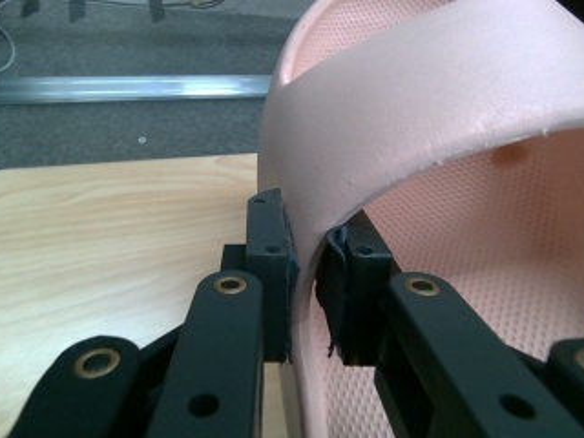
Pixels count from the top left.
> How far is it from the surface at [176, 75] over to the surface at [247, 44]? I need it in cm.
around 30.7 centimetres
> How far is it from the surface at [221, 247] over to the surface at [13, 249]? I need it in cm.
around 16.5 centimetres
> How far is it from the surface at [79, 35] over to the surface at [117, 322]? I need it in cm.
around 124.0 centimetres
> distance camera the surface at [117, 322]
I need it in cm.
around 29.5 centimetres
